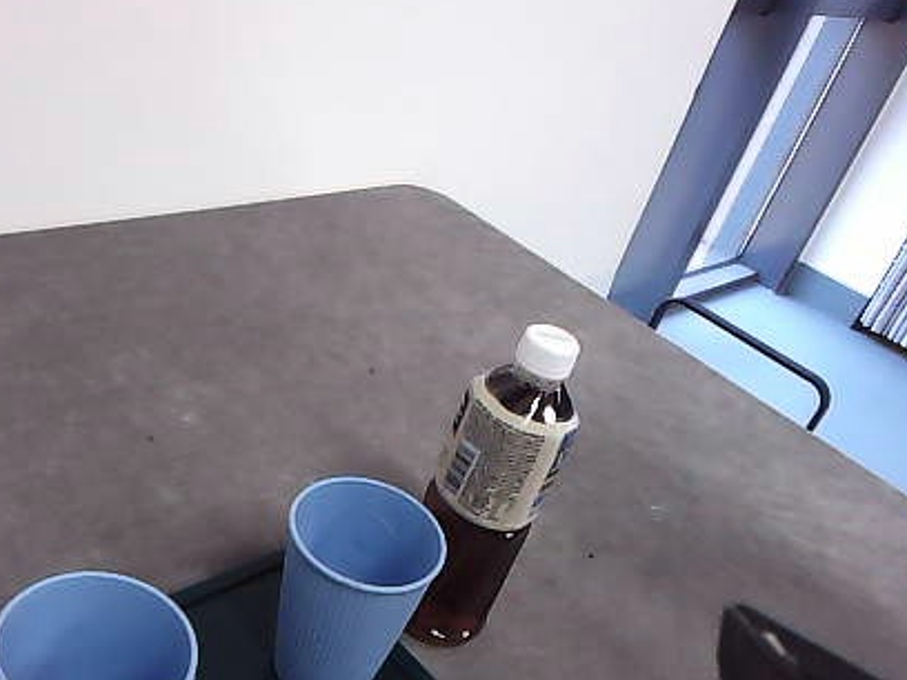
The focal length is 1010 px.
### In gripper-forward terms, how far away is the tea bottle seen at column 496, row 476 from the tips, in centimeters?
It's 39.8 cm.

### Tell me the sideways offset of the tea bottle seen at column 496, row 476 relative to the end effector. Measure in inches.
Just about 3.2 in right.

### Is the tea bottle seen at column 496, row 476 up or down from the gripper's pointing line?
The gripper should go down.

